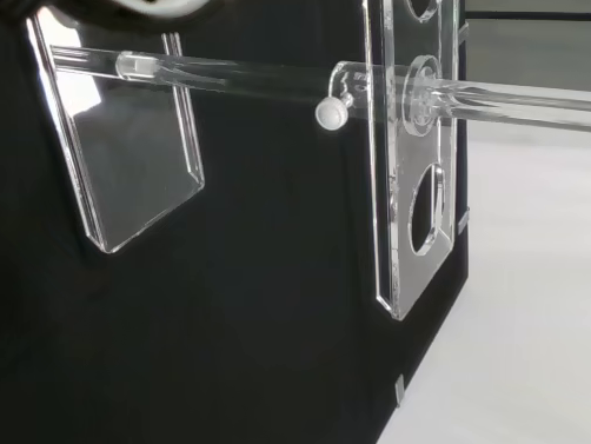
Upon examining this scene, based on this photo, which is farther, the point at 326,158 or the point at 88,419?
the point at 326,158

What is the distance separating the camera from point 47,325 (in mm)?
390

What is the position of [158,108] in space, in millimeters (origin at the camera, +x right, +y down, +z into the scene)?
(-81, -67, 427)

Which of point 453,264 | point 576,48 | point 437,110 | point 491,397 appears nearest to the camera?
point 437,110

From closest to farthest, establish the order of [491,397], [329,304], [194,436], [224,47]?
[224,47], [194,436], [329,304], [491,397]

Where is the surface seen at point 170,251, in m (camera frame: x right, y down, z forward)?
(-0.081, 0.019, 0.466)

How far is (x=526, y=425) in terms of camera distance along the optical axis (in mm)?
855

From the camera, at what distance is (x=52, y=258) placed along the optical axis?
0.383m

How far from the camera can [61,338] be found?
0.400 meters

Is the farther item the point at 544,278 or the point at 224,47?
the point at 544,278

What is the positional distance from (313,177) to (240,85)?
0.880 feet

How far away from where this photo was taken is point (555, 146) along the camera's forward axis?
1.350 meters

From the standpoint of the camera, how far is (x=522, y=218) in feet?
3.889

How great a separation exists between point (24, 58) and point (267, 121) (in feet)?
0.720

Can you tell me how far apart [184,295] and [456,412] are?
513 mm

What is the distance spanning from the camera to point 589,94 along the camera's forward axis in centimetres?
27.2

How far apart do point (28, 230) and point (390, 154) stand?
0.620 feet

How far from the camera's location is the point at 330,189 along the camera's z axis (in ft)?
2.110

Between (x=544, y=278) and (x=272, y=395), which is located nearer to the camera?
(x=272, y=395)

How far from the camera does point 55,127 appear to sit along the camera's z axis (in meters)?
0.368

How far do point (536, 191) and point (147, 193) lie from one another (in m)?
0.953

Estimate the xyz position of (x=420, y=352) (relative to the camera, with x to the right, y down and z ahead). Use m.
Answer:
(0.167, 0.175, 0.962)

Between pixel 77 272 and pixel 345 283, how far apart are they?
0.357 metres
